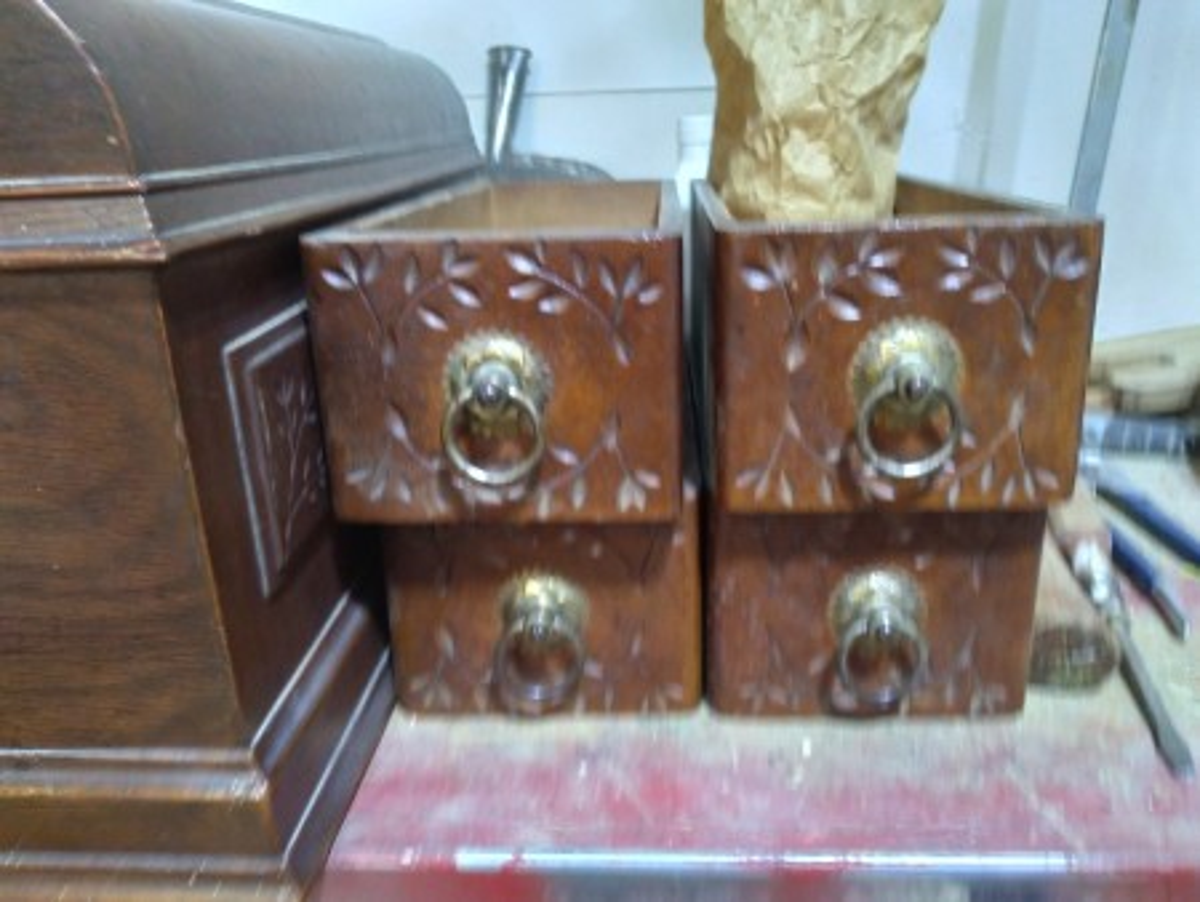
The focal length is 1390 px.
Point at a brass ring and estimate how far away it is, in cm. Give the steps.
Position in the image: (918, 463)
Edge pixels: (860, 414), (956, 446)
Apparent size = √((956 − 860)² + (446 − 414)²) = 101 px
Real size ≈ 3.6 cm
Depth = focal length × real size / apparent size = 1390 × 3.6 / 101 = 49.5 cm
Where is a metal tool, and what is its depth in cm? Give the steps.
Position in the image: (1129, 655)
Edge pixels: (1081, 543), (1185, 777)
Apparent size = √((1185 − 1081)² + (777 − 543)²) = 256 px
Real size ≈ 11.0 cm
Depth = focal length × real size / apparent size = 1390 × 11.0 / 256 = 59.7 cm
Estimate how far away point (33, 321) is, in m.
0.430
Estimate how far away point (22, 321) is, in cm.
43.0
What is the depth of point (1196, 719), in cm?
55.4
